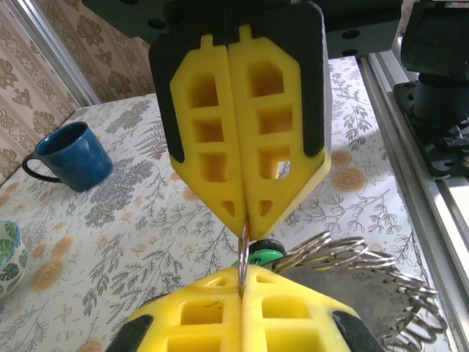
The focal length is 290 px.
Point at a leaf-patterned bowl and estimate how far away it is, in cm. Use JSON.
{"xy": [13, 254], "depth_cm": 33.5}
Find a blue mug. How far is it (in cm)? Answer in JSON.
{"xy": [72, 152], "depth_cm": 42.7}
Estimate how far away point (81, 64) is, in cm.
74.5
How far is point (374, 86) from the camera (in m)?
0.48
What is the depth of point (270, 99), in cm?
8.0
